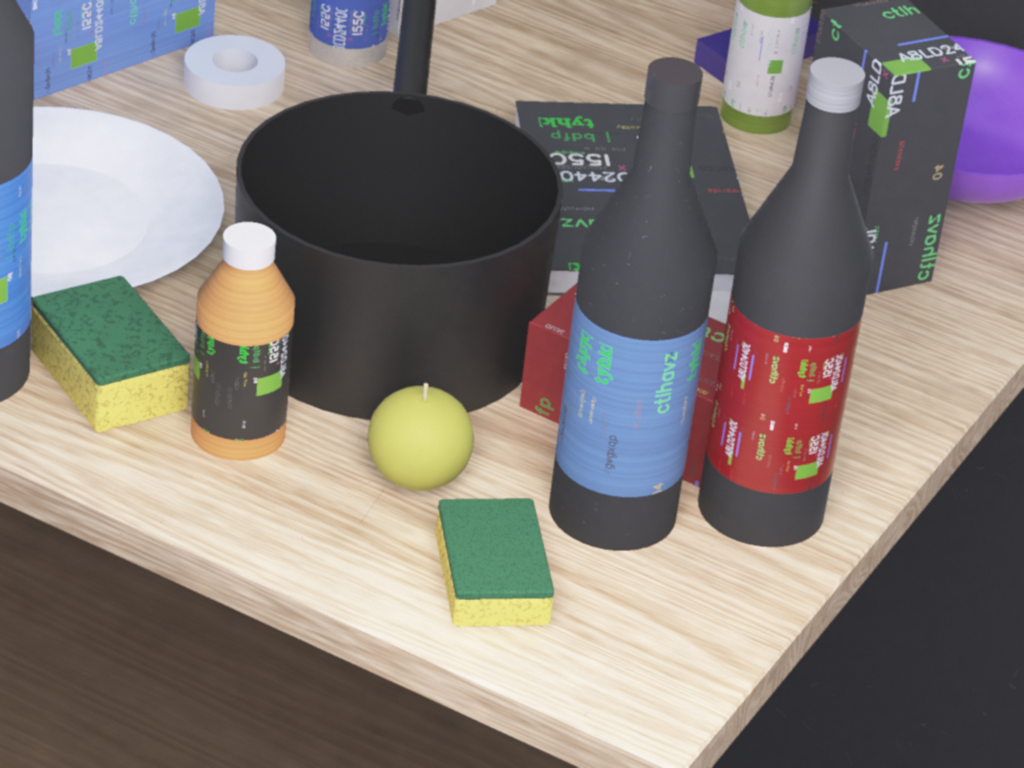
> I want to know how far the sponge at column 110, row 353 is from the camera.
1.98 meters
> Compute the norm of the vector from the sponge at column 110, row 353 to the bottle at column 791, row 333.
0.41 meters
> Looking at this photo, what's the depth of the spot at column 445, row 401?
1.95 meters
